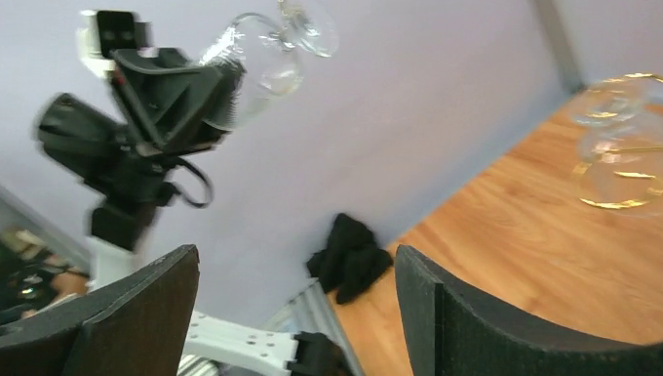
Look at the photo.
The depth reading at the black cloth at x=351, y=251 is 88.0 centimetres.
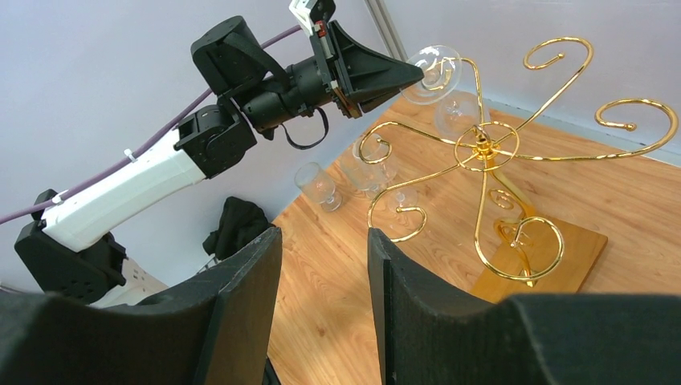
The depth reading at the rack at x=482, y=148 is 30.8 centimetres.
